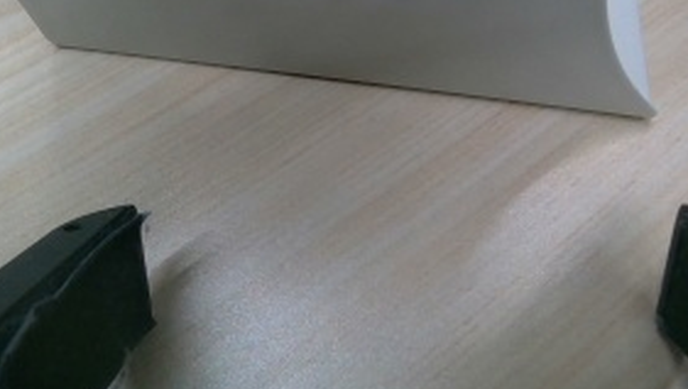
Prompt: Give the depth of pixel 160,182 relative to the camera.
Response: 11.3 cm

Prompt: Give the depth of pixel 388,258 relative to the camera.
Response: 10.5 cm

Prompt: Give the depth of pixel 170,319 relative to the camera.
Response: 10.0 cm

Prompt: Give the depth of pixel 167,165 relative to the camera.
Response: 11.5 cm

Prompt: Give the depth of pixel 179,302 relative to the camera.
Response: 10.1 cm

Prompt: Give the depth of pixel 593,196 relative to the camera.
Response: 11.0 cm

